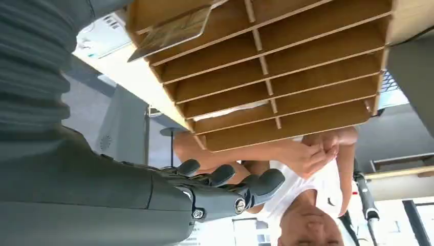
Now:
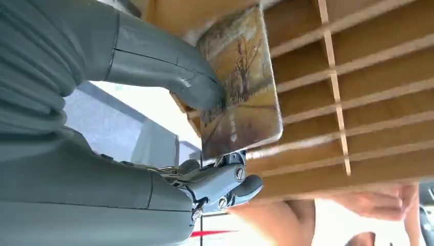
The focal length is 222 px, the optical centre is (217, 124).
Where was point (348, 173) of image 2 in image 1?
[279, 127]
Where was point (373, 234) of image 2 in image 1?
[315, 191]
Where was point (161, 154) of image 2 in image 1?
[131, 128]
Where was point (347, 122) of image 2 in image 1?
[274, 89]
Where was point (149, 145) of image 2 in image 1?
[118, 119]
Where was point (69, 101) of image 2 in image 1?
hidden
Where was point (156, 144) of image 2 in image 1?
[125, 118]
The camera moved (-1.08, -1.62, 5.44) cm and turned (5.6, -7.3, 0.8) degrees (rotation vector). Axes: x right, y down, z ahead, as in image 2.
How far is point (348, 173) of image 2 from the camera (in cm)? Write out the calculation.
In image 1: (279, 127)
Lens distortion: small
Without the rotation = (279, 127) rotated by (-5.6, 7.3, -0.8) degrees = (311, 148)
Shift in x = 311 − 348 = -37 px
Pixels from centre = 311 − 217 = 94 px
Depth = (focal length × move right − pixels from centre × move ahead) ÷ shift = (222 × (-1.08) − 94 × 5.44) ÷ (-37) = (-239.76 − 511.36) ÷ (-37) = -751.12 ÷ (-37) = 20.3 cm
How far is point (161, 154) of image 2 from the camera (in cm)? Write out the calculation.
In image 1: (131, 128)
Lens distortion: small
Without the rotation = (131, 128) rotated by (-5.6, 7.3, -0.8) degrees = (162, 150)
Shift in y = 150 − 154 = -4 px, too small to triangulate
Estimated depth ≈ 136.6 cm
